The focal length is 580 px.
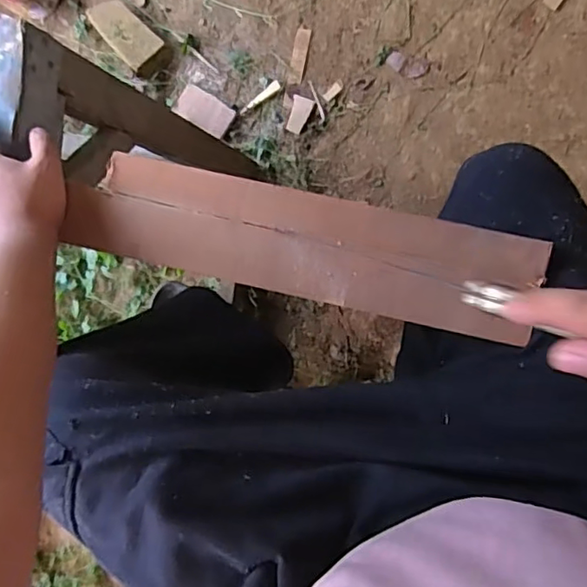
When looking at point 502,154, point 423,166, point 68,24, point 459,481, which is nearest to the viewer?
point 459,481

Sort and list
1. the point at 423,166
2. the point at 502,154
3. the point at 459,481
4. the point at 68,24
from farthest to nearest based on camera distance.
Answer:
the point at 68,24 → the point at 423,166 → the point at 502,154 → the point at 459,481

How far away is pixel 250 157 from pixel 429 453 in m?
0.747

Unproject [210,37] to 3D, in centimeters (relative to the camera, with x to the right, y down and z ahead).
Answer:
(-15.7, -48.6, 112.3)

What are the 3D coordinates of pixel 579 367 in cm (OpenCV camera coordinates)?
(13.8, 3.5, 26.7)

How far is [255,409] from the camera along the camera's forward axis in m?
0.532

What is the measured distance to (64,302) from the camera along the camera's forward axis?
1.193 metres

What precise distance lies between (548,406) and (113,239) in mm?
417

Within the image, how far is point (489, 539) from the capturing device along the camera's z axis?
0.355 meters

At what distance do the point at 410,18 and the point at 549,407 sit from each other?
2.560 ft

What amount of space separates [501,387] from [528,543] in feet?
0.570

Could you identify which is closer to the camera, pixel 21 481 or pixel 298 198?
pixel 21 481

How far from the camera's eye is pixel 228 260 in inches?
21.15

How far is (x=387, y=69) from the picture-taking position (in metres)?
1.024

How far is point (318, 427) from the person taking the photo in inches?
20.67

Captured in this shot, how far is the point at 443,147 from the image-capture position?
3.262ft

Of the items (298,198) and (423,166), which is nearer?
(298,198)

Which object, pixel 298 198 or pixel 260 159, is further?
pixel 260 159

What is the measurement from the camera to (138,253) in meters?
0.550

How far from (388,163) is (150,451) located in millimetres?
703

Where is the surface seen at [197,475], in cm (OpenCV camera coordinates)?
(-8.3, 15.9, 50.7)

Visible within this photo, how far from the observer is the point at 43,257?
498 mm

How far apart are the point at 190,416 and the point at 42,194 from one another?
239mm
